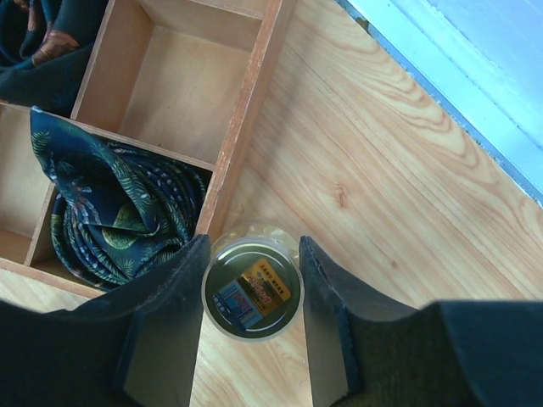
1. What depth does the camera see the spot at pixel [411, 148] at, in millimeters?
218 mm
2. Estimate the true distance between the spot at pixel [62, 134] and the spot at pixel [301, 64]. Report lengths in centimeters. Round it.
15 cm
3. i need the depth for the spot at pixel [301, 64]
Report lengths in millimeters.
222 mm
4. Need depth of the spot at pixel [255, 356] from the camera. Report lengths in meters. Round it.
0.22 m
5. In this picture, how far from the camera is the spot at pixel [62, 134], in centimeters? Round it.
14 cm
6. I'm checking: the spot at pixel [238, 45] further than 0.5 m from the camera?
no
